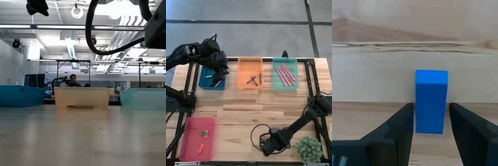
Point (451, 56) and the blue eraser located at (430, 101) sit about 1.2 inches from each other.
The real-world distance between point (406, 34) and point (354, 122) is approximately 3.3 inches.
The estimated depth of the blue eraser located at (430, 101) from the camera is 3.9 inches.
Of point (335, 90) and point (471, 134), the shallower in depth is point (471, 134).
